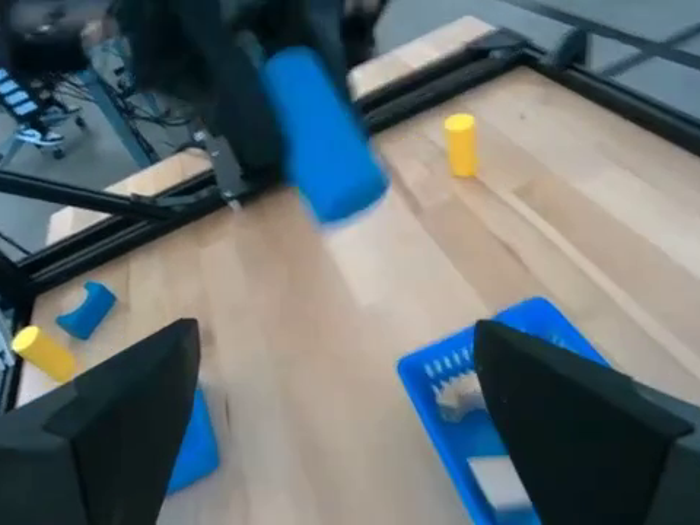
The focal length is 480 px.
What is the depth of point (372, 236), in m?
0.490
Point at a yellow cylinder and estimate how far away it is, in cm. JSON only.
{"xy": [460, 123], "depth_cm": 47.8}
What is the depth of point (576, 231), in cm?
40.9
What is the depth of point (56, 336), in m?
0.556
